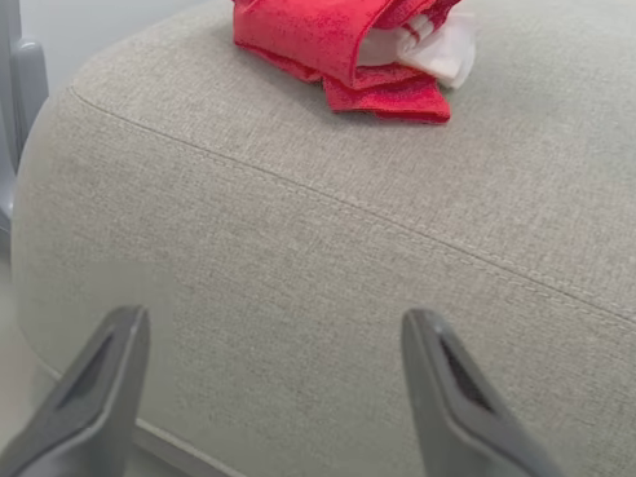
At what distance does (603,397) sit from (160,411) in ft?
0.897

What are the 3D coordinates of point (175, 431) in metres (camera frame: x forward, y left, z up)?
(0.423, 0.099, -0.135)

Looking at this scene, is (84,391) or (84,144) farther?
(84,144)

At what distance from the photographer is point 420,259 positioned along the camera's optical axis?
32.4cm

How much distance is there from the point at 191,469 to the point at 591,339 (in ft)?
0.962

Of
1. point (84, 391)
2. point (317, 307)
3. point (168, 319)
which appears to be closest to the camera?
point (84, 391)

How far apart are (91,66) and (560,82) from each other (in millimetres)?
315

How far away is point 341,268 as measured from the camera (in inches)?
13.00

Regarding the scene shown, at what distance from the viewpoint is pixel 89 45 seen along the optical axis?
2.489 feet

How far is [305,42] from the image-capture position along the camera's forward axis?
13.93 inches

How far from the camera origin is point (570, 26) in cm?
56.0

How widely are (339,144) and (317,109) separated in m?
0.030

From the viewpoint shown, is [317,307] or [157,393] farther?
[157,393]

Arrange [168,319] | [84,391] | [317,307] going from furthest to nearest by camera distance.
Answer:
[168,319], [317,307], [84,391]

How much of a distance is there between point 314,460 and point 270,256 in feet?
0.439

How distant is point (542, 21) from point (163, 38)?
32.2 cm

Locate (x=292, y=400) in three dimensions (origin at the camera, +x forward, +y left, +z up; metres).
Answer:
(0.360, 0.014, -0.094)

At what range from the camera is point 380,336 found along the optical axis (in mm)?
326

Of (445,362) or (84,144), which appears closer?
(445,362)

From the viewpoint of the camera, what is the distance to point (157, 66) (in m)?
0.398

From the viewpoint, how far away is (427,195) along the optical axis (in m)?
0.338

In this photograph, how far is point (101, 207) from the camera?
0.370 m

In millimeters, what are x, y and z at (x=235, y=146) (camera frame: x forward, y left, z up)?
(356, 46, 52)
